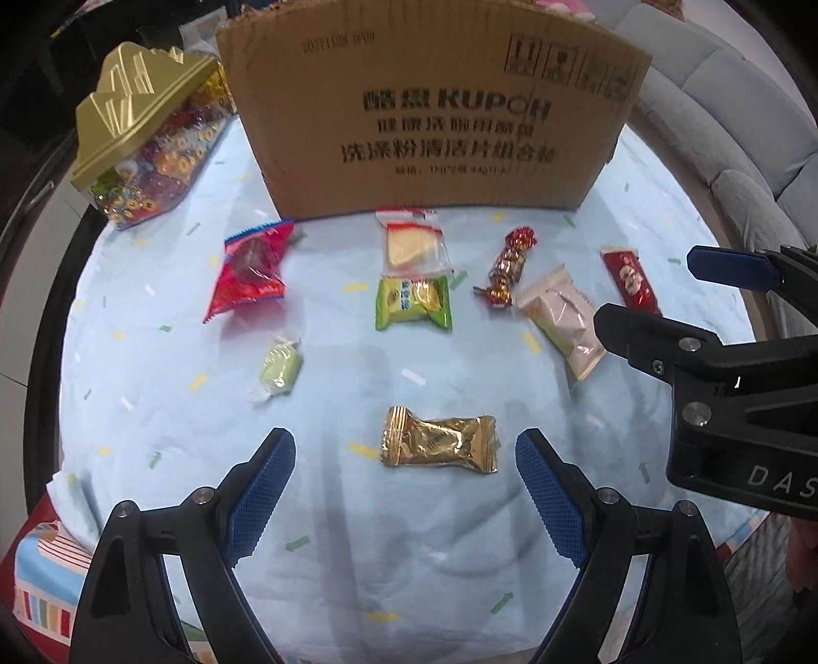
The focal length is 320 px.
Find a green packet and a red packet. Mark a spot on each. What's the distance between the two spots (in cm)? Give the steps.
Green packet: at (404, 298), depth: about 17.0 cm
Red packet: at (248, 277), depth: about 16.2 cm
Gap across the image: about 9.0 cm
Depth gap = 17.0 - 16.2 = 0.8 cm
Straight-line distance = sqrt(gap across the image^2 + depth gap^2) = sqrt(9.0^2 + 0.8^2) = 9.0 cm
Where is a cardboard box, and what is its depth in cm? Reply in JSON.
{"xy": [367, 104], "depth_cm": 12.5}
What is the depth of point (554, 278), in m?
0.172
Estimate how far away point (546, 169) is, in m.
0.172
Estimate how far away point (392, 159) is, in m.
0.162
